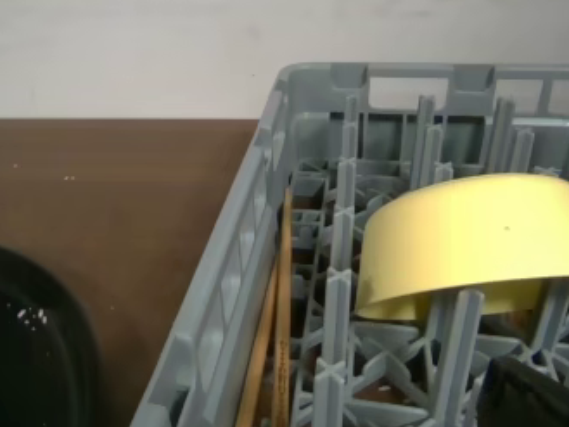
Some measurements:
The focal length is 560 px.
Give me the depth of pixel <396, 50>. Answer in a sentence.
The photo places pixel <396, 50> at a depth of 585 mm.
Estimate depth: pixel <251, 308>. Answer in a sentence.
The z-distance from the camera to pixel <251, 308> is 310 mm.
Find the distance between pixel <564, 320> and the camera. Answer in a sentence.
From the viewpoint of this photo, pixel <564, 320> is 327 mm away.
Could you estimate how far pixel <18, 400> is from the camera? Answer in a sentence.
From the lens, pixel <18, 400> is about 301 mm away.
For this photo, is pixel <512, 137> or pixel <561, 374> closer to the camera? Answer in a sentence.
Weighing pixel <512, 137> against pixel <561, 374> for camera distance, the nearer is pixel <561, 374>.
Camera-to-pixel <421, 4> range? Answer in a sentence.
Pixel <421, 4> lies at roughly 560 mm from the camera.
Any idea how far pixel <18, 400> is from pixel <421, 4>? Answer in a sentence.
Going straight from pixel <18, 400> to pixel <421, 4> covers 492 mm.
